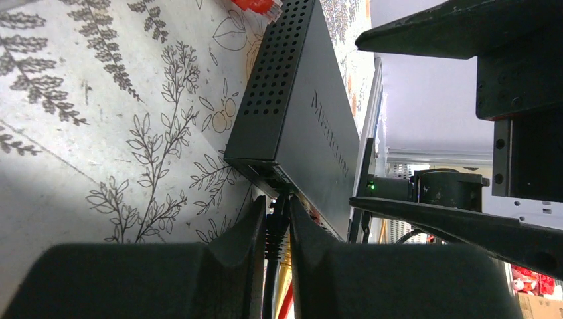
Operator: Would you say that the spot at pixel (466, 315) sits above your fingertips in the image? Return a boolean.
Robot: false
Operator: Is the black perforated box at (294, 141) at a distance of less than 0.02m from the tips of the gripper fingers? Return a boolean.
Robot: false
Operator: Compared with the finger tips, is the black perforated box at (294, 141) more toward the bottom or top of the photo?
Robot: top
